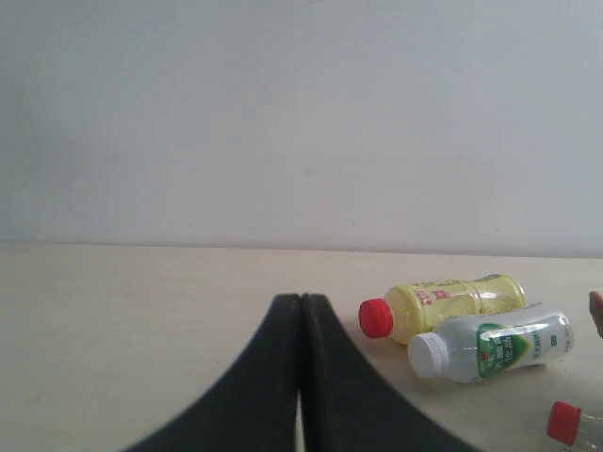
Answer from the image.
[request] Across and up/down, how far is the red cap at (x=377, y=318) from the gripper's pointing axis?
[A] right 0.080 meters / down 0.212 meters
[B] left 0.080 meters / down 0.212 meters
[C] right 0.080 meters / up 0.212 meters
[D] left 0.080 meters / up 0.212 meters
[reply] [A]
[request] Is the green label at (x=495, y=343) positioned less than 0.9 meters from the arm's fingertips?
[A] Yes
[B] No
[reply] [A]
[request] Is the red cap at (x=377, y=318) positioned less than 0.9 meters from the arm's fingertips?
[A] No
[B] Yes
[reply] [B]
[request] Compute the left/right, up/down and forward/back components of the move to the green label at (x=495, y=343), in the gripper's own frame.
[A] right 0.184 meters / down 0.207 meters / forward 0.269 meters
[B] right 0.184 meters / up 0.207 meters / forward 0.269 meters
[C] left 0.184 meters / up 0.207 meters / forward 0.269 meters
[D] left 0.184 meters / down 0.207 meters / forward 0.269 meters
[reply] [A]
